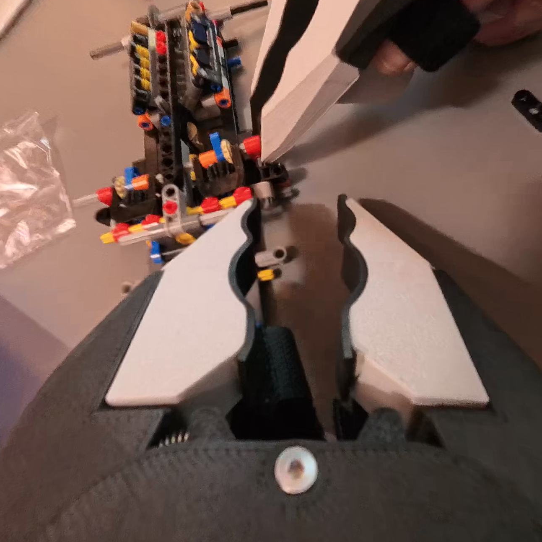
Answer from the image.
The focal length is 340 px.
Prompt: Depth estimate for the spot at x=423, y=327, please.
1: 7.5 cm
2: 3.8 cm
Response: 1

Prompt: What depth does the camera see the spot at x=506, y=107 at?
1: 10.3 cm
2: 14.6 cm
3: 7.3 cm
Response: 2

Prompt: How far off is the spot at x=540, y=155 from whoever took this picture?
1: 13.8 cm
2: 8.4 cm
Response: 1

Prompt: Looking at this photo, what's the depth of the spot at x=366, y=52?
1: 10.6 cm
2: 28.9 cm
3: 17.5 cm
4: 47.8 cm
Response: 1

